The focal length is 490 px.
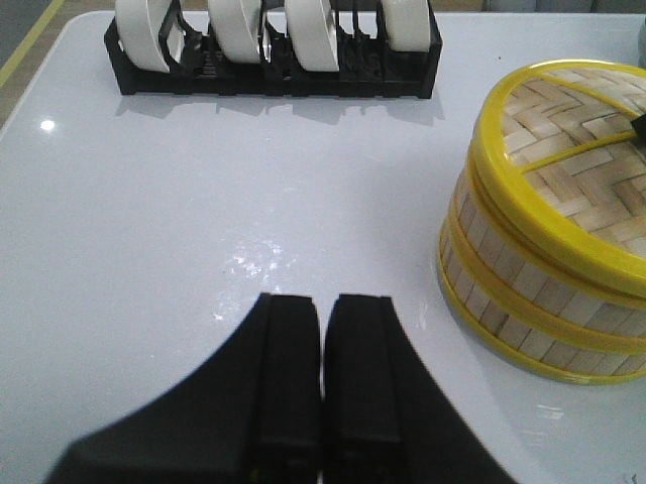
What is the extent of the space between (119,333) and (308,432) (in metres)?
0.386

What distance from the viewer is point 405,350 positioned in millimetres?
95

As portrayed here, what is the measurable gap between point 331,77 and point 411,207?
0.725 feet

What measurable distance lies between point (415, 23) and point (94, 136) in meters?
0.402

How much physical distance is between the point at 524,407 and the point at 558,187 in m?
0.175

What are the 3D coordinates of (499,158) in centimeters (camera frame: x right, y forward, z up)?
(12.3, 34.8, 4.3)

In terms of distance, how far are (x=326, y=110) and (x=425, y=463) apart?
1.929 feet

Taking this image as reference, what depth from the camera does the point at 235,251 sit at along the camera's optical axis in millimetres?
479

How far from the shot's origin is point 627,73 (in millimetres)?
412

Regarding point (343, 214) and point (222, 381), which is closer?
point (222, 381)

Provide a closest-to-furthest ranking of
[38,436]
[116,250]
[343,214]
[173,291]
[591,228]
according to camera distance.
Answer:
[591,228] → [38,436] → [173,291] → [116,250] → [343,214]

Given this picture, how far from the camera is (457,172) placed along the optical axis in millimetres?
558

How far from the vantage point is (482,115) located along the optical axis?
1.256 ft

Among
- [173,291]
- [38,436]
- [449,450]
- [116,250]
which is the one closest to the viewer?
[449,450]

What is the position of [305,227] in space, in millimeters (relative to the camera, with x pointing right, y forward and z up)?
(-19, 502, -8)

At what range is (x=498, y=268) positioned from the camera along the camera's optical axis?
36.5 cm

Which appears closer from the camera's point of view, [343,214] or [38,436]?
[38,436]

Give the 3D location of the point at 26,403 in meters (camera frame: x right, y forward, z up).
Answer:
(-0.226, 0.379, -0.140)

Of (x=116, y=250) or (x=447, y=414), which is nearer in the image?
(x=447, y=414)

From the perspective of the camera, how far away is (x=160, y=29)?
0.607m

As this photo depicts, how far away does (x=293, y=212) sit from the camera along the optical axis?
1.691 ft

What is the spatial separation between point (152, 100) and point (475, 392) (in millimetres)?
506

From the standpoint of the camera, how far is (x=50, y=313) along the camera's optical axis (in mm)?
428
